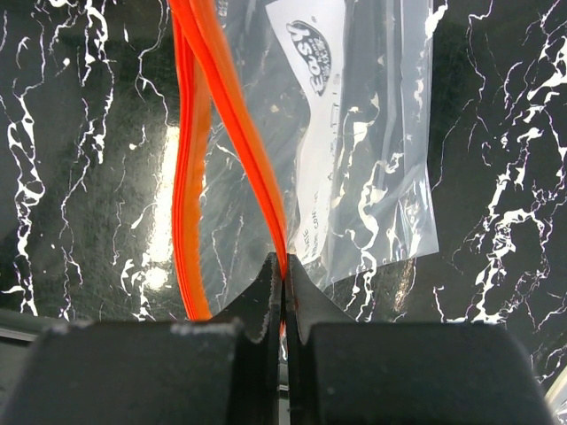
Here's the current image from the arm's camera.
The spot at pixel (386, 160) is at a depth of 32.2 centimeters.
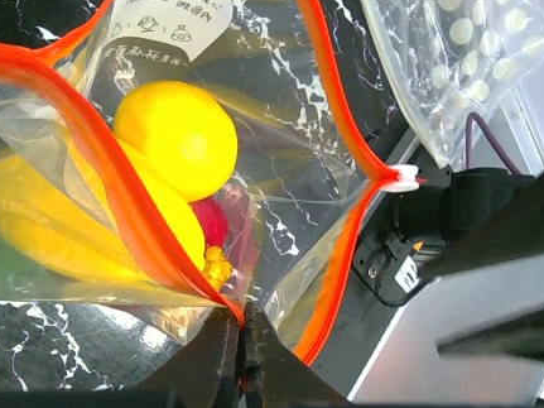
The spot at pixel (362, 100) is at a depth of 54.4 centimeters.
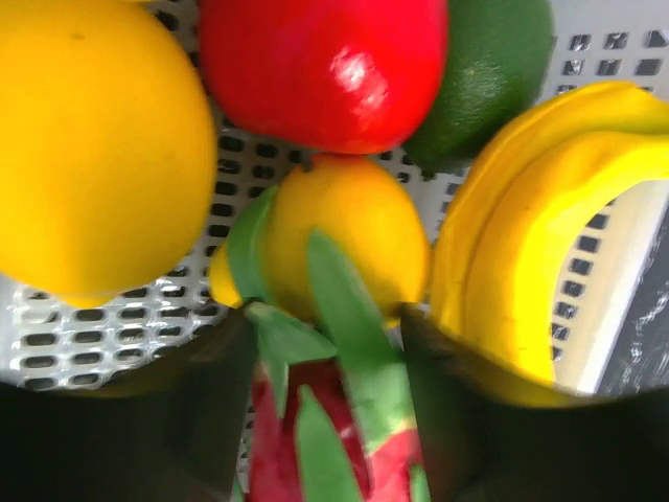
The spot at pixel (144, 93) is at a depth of 9.8 centimeters.
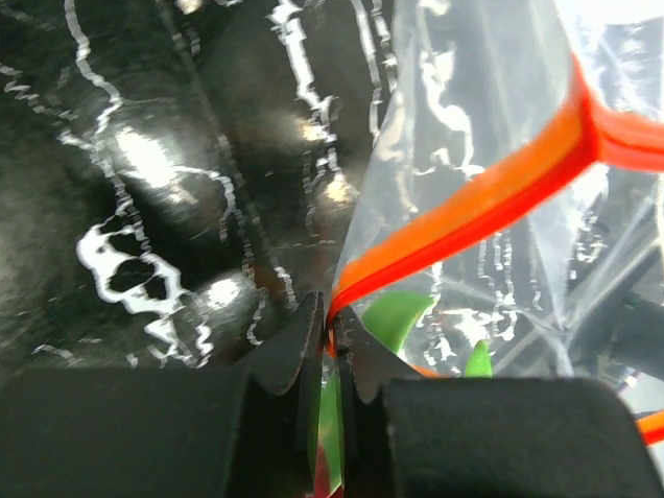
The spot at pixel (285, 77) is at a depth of 16.2 centimeters.
